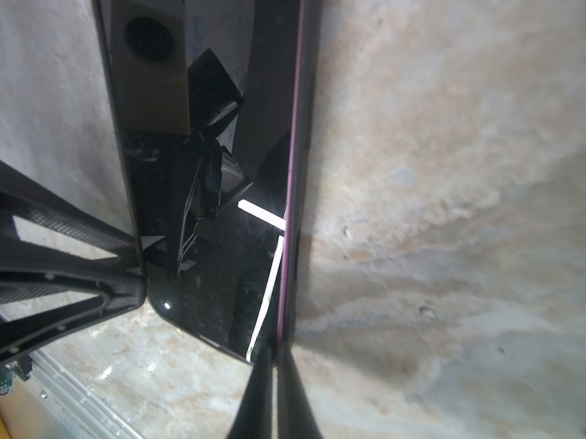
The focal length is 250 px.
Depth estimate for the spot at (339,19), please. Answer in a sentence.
Measured from the camera, the spot at (339,19) is 0.062 metres away.
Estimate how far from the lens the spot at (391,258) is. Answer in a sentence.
From the lens, the spot at (391,258) is about 0.077 metres away.
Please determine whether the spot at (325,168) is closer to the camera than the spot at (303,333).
Yes.
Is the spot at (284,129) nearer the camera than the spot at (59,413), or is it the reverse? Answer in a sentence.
Of the spot at (284,129) and the spot at (59,413), nearest the camera position is the spot at (284,129).
